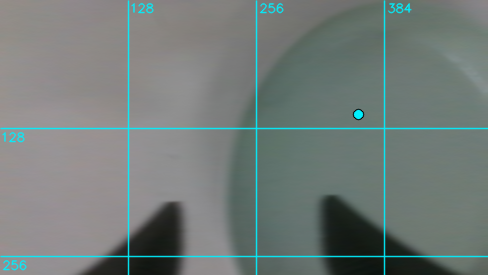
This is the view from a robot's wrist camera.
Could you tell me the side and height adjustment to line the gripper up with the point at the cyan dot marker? The end effector points straight at the point at the cyan dot marker after shifting 5.9 cm right and 1.1 cm up.
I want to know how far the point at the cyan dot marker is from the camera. The point at the cyan dot marker is at a depth of 19.2 cm.
